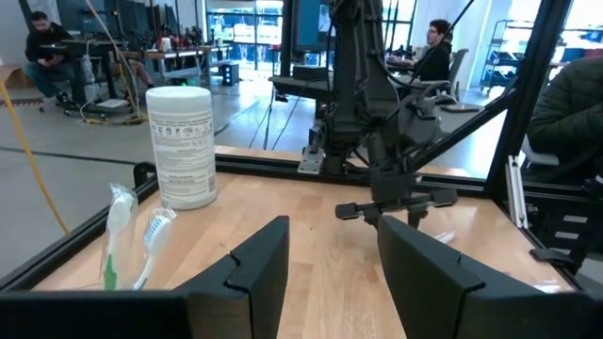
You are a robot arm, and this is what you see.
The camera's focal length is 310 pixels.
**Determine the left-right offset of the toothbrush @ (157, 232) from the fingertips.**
About 4.8 in to the left, I think.

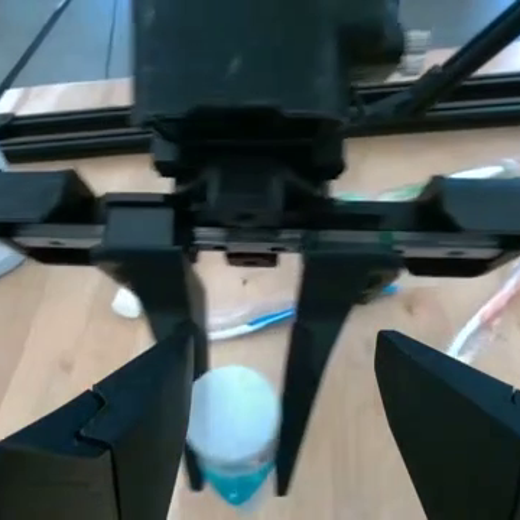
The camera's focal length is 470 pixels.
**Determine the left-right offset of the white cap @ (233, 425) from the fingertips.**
About 0.4 in to the left, I think.

